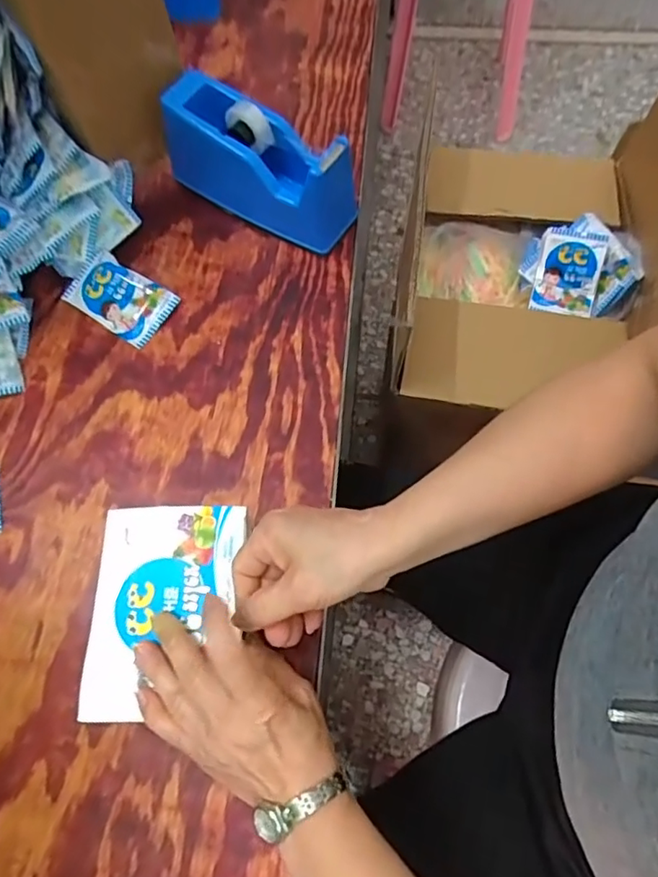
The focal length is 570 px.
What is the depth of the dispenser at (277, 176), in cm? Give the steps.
Edge pixels: (163, 121), (357, 206)
Actual size ≈ 22.2 cm
Apparent size = √((357 - 163)² + (206 - 121)²) = 212 px
Depth = focal length × actual size / apparent size = 570 × 22.2 / 212 = 59.7 cm
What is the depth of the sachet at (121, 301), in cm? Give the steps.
Edge pixels: (81, 272), (161, 325)
Actual size ≈ 9.7 cm
Apparent size = √((161 - 81)² + (325 - 272)²) = 96 px
Depth = focal length × actual size / apparent size = 570 × 9.7 / 96 = 57.6 cm
